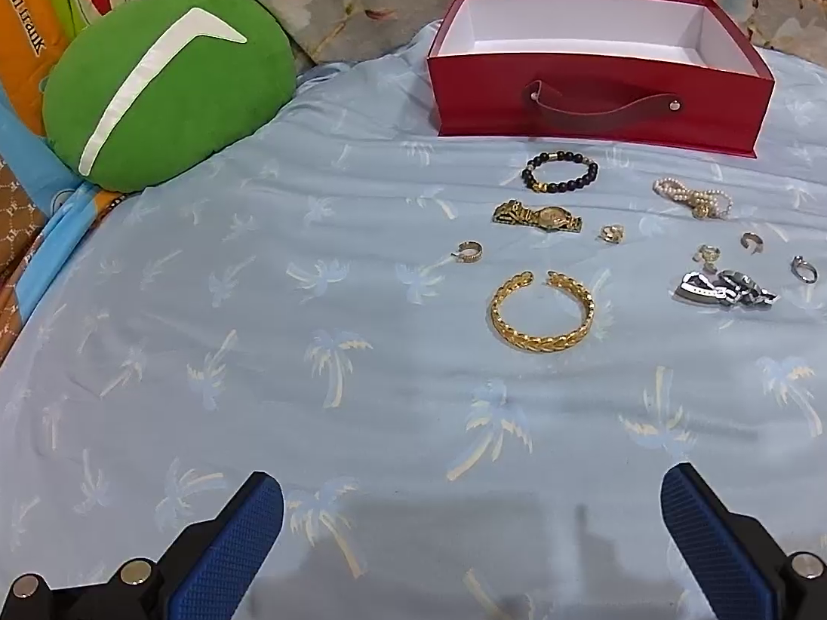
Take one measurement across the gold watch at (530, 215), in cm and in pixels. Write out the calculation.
Physical span: about 6.4 cm
Edge pixels: (495, 210), (581, 224)
Span in pixels = sqrt((581 - 495)^2 + (224 - 210)^2) = 87 px
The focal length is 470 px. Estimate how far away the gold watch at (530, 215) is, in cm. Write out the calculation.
Depth = focal length * physical span / span in pixels = 470 * 6.4 / 87 = 34.6 cm
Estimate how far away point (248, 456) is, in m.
0.226
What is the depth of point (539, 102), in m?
0.361
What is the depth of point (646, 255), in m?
0.299
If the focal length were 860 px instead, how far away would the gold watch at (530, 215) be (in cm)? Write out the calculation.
Depth = focal length * physical span / span in pixels = 860 * 6.4 / 87 = 63.3 cm
